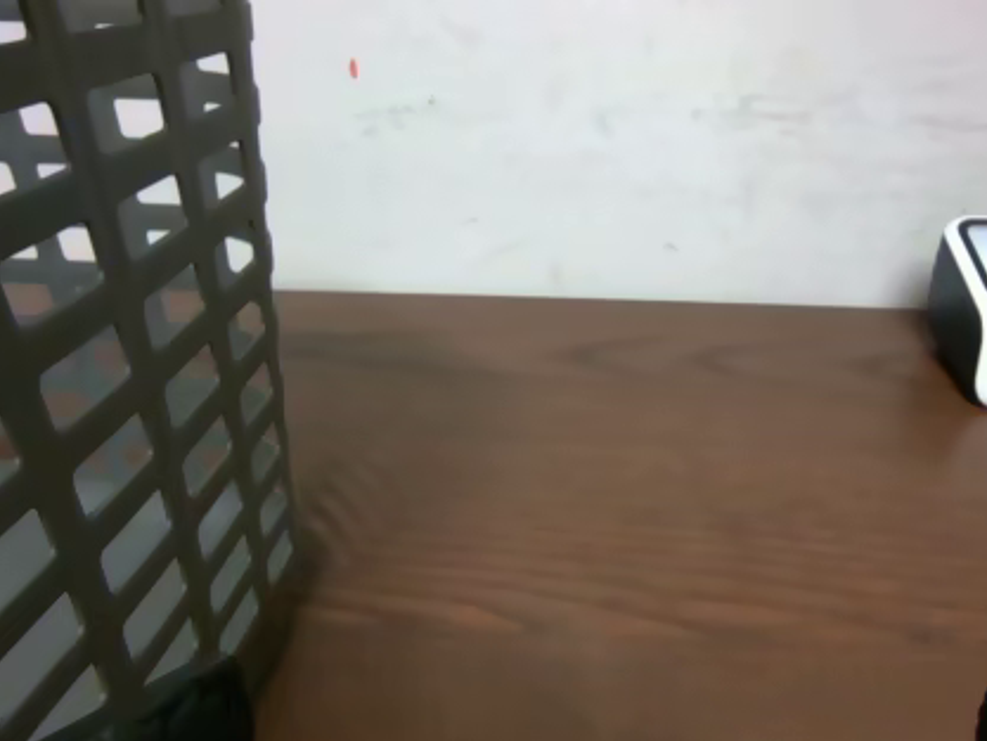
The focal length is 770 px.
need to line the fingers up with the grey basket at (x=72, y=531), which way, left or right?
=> Left
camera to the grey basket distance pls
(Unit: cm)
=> 16.3 cm
